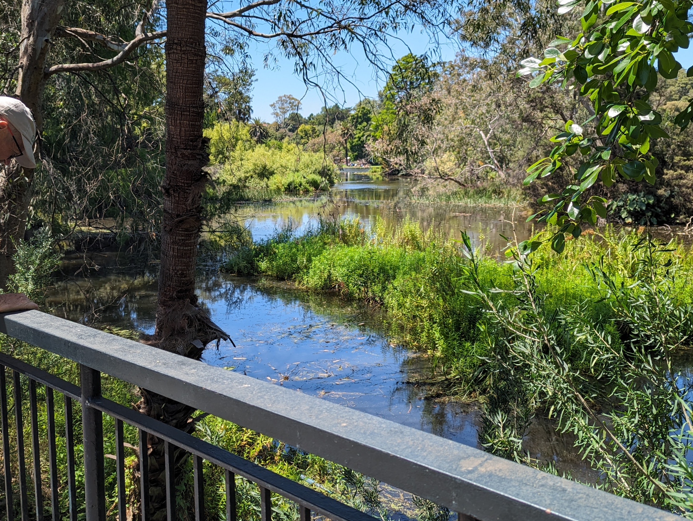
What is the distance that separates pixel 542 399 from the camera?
4.74 meters

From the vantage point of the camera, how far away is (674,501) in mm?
2124

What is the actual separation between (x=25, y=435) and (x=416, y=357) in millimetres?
5617

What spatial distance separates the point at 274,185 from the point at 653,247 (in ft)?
112

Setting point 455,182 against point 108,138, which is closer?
point 108,138

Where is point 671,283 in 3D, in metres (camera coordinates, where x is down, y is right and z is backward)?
(0.12, 1.66, -3.45)

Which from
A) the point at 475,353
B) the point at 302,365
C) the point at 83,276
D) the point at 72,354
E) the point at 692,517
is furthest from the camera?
the point at 83,276

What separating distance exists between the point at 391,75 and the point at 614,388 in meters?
4.61

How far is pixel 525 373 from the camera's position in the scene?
453cm

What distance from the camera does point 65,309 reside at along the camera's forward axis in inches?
486

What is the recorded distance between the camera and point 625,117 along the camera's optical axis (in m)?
2.05

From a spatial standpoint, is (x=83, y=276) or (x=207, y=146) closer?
(x=207, y=146)

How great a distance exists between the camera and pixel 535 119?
74.6ft

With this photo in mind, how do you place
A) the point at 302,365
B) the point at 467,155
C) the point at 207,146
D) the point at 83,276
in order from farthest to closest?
the point at 467,155 → the point at 83,276 → the point at 302,365 → the point at 207,146

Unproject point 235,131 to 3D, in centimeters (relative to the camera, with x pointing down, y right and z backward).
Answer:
(-293, -252, -1532)

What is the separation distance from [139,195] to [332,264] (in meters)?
5.15

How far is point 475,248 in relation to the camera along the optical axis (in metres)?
13.9

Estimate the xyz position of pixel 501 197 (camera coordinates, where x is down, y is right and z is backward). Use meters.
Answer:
(-2.83, 6.96, -30.23)

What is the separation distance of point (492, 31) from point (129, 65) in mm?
5059

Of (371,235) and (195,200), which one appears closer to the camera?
(195,200)

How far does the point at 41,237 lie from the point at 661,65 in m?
9.10

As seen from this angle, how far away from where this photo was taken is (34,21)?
7.30m

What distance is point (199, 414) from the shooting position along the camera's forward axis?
500 cm
